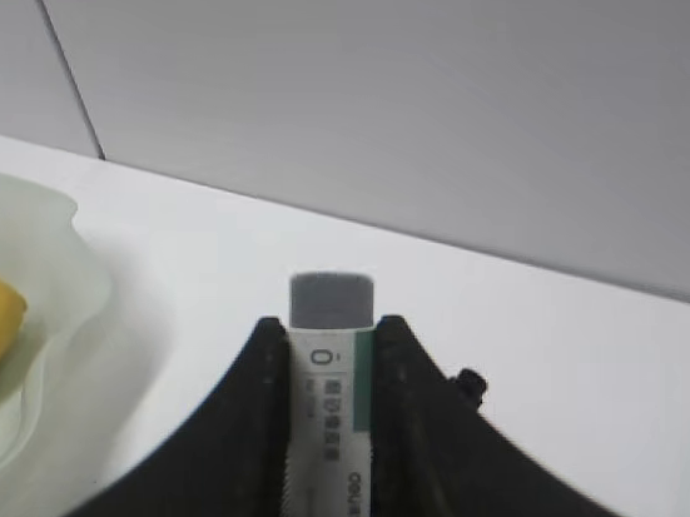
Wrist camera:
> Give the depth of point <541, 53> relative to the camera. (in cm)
23.5
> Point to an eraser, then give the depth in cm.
<332, 388>, 11.0 cm
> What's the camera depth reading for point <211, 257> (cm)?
32.8
